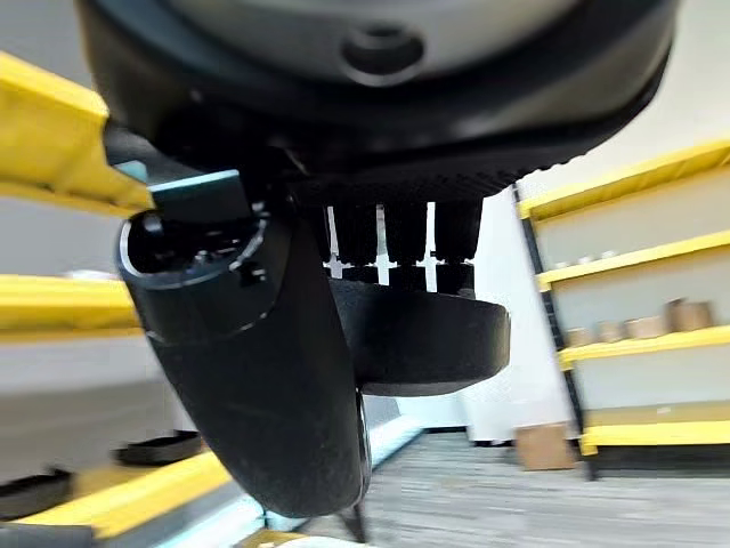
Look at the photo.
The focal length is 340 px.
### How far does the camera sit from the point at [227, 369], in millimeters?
69mm

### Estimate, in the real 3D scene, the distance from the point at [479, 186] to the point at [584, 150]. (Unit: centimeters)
2.2cm

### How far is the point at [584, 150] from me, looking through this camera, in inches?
2.5in

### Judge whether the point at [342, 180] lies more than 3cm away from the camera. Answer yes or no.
yes

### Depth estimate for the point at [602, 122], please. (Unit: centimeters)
5.7cm

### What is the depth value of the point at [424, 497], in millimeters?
1643mm

